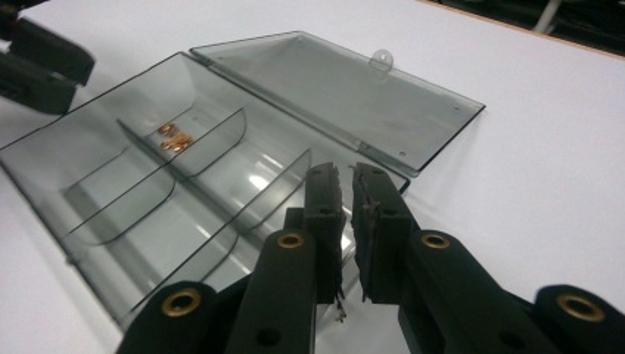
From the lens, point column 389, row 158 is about 15.5 centimeters away.
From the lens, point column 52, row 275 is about 17.4 centimeters away.
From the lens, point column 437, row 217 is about 18.5 centimeters away.
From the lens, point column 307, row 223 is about 7.7 centimeters away.
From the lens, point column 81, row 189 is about 20.5 centimeters away.
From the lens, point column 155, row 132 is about 23.4 centimeters away.
